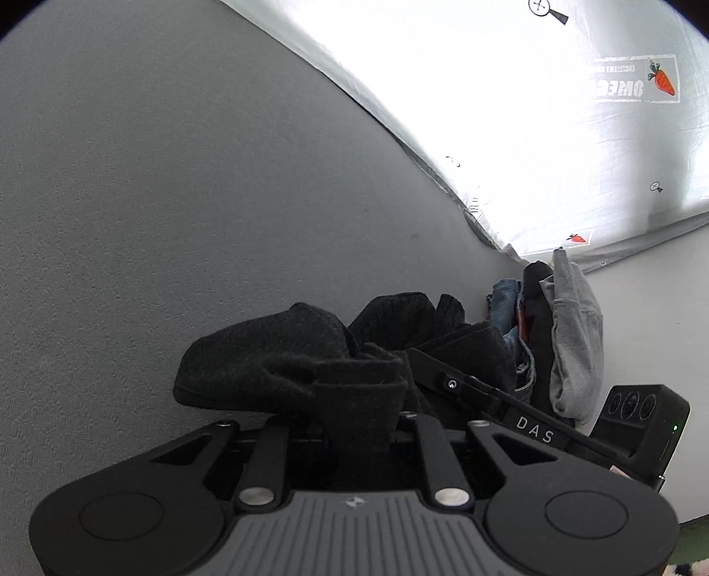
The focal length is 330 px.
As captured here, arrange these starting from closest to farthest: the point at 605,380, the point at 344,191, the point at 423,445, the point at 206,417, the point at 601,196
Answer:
the point at 423,445 < the point at 206,417 < the point at 344,191 < the point at 601,196 < the point at 605,380

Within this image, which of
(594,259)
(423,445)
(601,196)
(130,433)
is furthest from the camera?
(594,259)

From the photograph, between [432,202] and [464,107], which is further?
[432,202]

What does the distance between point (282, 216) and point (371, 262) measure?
0.330 ft

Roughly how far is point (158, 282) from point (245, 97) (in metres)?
0.183

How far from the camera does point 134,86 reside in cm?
13.5

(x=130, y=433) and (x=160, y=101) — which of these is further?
(x=160, y=101)

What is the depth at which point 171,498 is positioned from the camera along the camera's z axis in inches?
2.09

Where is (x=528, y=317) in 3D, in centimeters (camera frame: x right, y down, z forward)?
(28.7, -0.4, 49.3)

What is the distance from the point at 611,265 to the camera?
66.5 centimetres

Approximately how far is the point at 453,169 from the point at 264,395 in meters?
0.524

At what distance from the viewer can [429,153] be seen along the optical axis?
47.1cm

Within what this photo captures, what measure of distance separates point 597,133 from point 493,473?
0.524 meters

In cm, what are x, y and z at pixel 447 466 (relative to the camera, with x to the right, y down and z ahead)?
(2.1, 3.4, 6.9)

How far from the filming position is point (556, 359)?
0.402 metres

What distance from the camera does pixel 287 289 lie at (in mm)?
206

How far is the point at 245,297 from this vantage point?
0.583 feet

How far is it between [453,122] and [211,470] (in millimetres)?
486

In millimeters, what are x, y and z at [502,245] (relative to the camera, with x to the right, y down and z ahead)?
(355, -180, 725)

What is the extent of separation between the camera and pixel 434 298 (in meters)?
0.381

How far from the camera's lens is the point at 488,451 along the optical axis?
0.244ft

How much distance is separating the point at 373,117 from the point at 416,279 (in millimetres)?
256
